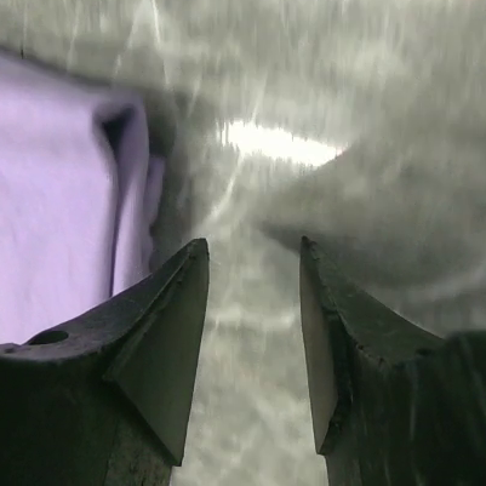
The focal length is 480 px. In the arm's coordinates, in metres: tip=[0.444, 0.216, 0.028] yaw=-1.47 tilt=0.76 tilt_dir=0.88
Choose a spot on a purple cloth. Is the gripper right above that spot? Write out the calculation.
Purple cloth: pixel (18, 179)
Where the gripper would land: (272, 238)
Offset right in the picture ≈ -0.104 m
Offset up in the picture ≈ 0.008 m
Picture right, in the arm's axes = (cos(yaw), sin(yaw)) = (cos(-1.47), sin(-1.47)) = (0.101, -0.995)
Picture up, in the arm's axes = (-sin(yaw), cos(yaw)) = (0.995, 0.101)
Move = offset right × picture right + offset up × picture up = -0.104 × (0.101, -0.995) + 0.008 × (0.995, 0.101) = (-0.003, 0.104) m
Target = tip + move = (0.444, 0.216) + (-0.003, 0.104) = (0.441, 0.320) m
Distance to move = √((-0.003)² + 0.104²) = 0.104 m
Lined up (within 0.02 m)? 0.104 ≥ 0.02, so no
